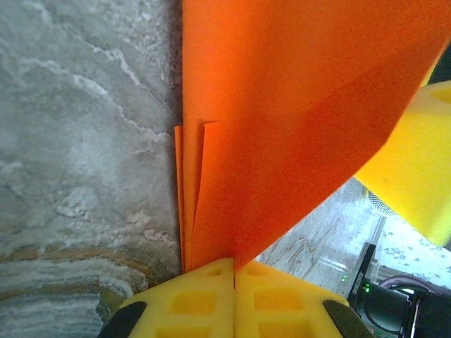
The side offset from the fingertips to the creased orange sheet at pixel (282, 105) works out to 1.3 centimetres to the right.
